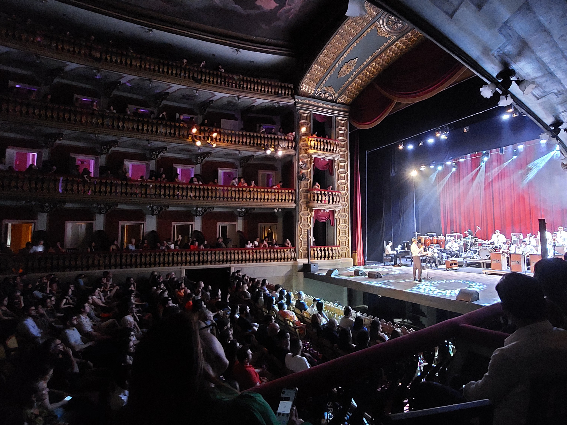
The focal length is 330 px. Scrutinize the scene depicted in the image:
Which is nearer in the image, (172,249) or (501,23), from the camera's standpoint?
(501,23)

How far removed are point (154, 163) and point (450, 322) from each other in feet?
48.5

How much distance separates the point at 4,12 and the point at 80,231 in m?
7.87

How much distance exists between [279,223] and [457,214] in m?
9.53

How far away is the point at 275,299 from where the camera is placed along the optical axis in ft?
28.6

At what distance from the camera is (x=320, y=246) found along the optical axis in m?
14.9

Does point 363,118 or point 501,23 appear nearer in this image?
point 501,23

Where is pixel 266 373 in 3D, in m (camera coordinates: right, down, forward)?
(-0.23, 2.33, 4.77)

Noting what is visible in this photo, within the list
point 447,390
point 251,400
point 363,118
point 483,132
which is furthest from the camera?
point 363,118

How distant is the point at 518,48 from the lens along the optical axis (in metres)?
3.59

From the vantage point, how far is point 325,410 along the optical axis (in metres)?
1.99

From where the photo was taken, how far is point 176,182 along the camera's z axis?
44.0 feet

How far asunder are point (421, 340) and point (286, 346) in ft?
9.34

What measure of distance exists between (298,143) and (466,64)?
10997 millimetres

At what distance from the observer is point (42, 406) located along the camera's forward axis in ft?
12.7

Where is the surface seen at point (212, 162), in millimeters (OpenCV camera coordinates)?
(-3301, -2387, 16010)

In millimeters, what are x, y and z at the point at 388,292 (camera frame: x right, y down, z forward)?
(2997, 2273, 9016)

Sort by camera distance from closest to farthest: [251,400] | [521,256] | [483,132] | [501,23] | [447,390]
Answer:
[251,400], [447,390], [501,23], [521,256], [483,132]

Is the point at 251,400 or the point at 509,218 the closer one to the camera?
the point at 251,400

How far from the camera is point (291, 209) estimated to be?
15918mm

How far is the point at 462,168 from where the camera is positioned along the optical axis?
641 inches

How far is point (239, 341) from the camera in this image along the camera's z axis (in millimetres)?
5825

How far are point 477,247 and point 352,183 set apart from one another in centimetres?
683
